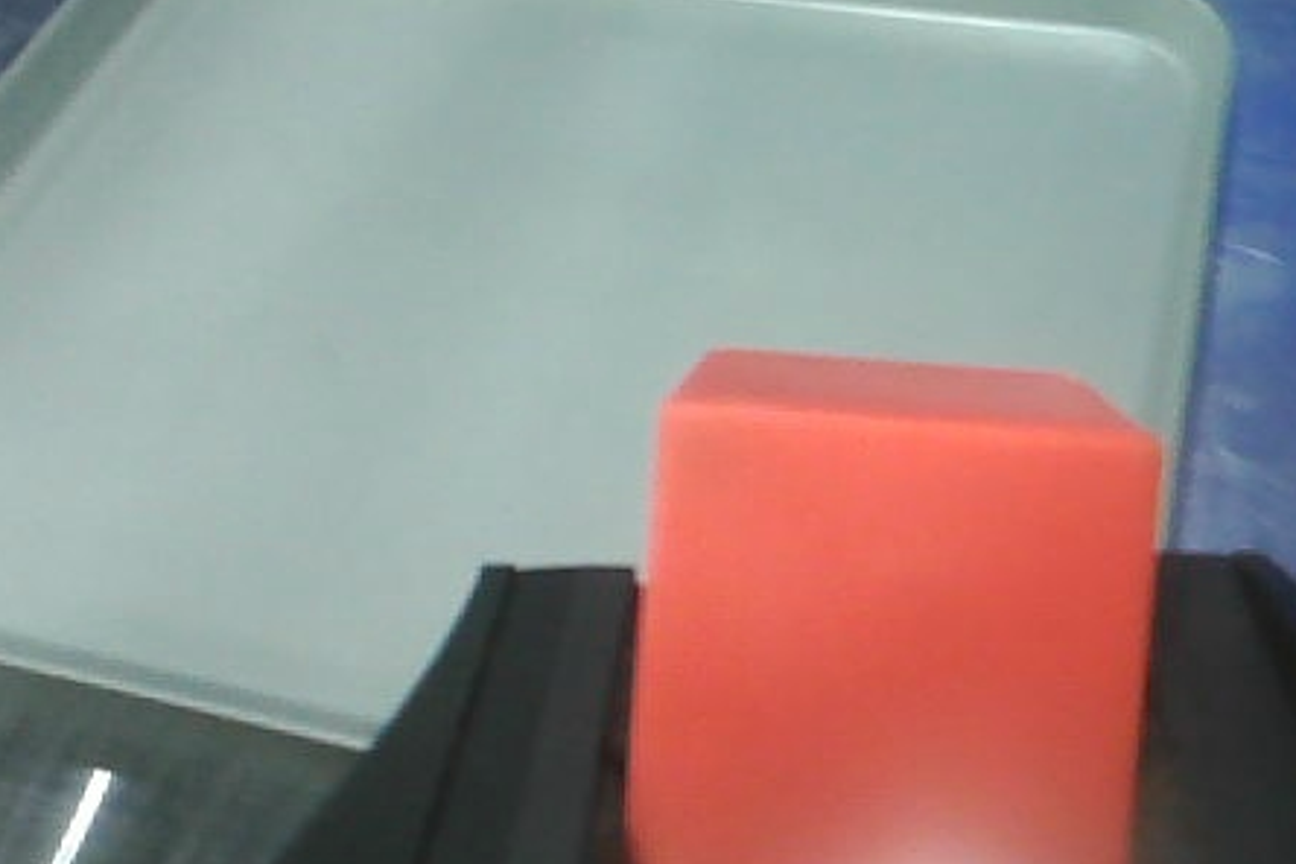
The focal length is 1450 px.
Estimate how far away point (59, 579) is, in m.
0.324
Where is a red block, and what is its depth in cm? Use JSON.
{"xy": [900, 637], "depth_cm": 9.4}
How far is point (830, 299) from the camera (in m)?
0.350
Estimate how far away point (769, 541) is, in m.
0.093
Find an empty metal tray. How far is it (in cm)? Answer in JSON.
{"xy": [378, 199], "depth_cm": 38.4}
